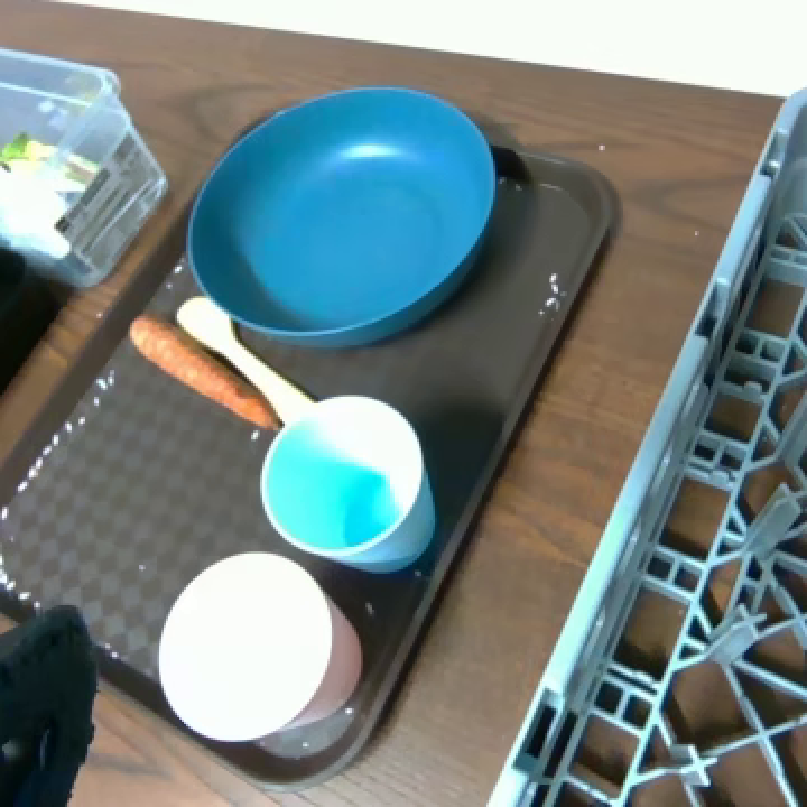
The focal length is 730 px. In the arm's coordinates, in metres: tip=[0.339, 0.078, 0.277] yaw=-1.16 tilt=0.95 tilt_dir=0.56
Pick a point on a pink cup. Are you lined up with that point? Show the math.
Pink cup: pixel (256, 639)
Spot straight below the gripper: (555, 754)
Error right in the image ≈ -0.122 m
Error up in the image ≈ 0.045 m
Image right, in the arm's axes = (cos(yaw), sin(yaw)) = (cos(-1.16), sin(-1.16)) = (0.399, -0.917)
Image up, in the arm's axes = (-sin(yaw), cos(yaw)) = (0.917, 0.399)
Move = error right × image right + error up × image up = -0.122 × (0.399, -0.917) + 0.045 × (0.917, 0.399) = (-0.007, 0.130) m
Goal = tip + move = (0.339, 0.078) + (-0.007, 0.130) = (0.332, 0.208) m
Length of the move = √((-0.007)² + 0.130²) = 0.130 m
Lined up (within 0.02 m)? 0.130 ≥ 0.02, so no
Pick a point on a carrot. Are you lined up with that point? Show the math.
Carrot: pixel (167, 346)
Spot straight below the gripper: (555, 754)
Error right in the image ≈ -0.231 m
Error up in the image ≈ 0.238 m
Image right, in the arm's axes = (cos(yaw), sin(yaw)) = (cos(-1.16), sin(-1.16)) = (0.399, -0.917)
Image up, in the arm's axes = (-sin(yaw), cos(yaw)) = (0.917, 0.399)
Move = error right × image right + error up × image up = -0.231 × (0.399, -0.917) + 0.238 × (0.917, 0.399) = (0.126, 0.307) m
Goal = tip + move = (0.339, 0.078) + (0.126, 0.307) = (0.465, 0.385) m
Length of the move = √(0.126² + 0.307²) = 0.332 m
Lined up (within 0.02 m)? 0.332 ≥ 0.02, so no
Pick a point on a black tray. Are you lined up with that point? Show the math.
Black tray: pixel (117, 505)
Spot straight below the gripper: (555, 754)
Error right in the image ≈ -0.264 m
Error up in the image ≈ 0.143 m
Image right, in the arm's axes = (cos(yaw), sin(yaw)) = (cos(-1.16), sin(-1.16)) = (0.399, -0.917)
Image up, in the arm's axes = (-sin(yaw), cos(yaw)) = (0.917, 0.399)
Move = error right × image right + error up × image up = -0.264 × (0.399, -0.917) + 0.143 × (0.917, 0.399) = (0.026, 0.299) m
Goal = tip + move = (0.339, 0.078) + (0.026, 0.299) = (0.365, 0.377) m
Length of the move = √(0.026² + 0.299²) = 0.300 m
Lined up (within 0.02 m)? 0.300 ≥ 0.02, so no
